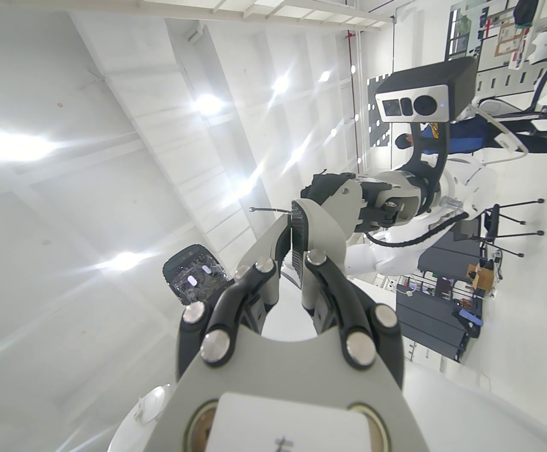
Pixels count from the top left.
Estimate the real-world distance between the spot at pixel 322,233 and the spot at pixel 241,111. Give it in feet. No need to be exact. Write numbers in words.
Fifteen feet

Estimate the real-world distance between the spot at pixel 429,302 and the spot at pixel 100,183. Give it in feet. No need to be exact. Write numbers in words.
Twenty-one feet

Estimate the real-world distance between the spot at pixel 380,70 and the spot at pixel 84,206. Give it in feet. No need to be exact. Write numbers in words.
Twenty-five feet

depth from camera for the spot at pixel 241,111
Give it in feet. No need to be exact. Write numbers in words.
Thirteen feet

